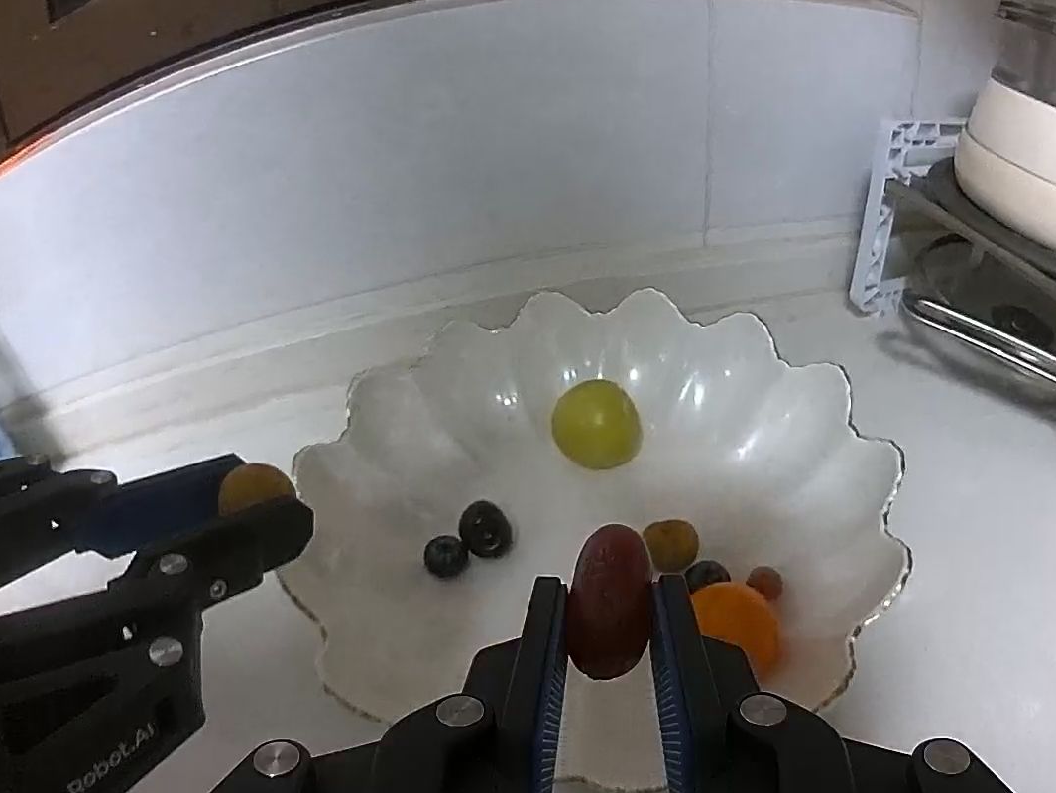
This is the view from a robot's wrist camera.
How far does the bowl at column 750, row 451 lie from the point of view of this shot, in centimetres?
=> ~32.9 centimetres
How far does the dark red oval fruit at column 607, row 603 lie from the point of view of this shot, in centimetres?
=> ~11.5 centimetres
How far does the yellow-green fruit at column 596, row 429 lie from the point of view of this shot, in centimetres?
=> ~31.3 centimetres
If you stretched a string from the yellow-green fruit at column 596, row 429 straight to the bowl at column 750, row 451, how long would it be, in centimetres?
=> ~8.6 centimetres
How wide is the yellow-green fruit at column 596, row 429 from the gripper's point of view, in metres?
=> ~0.046 metres
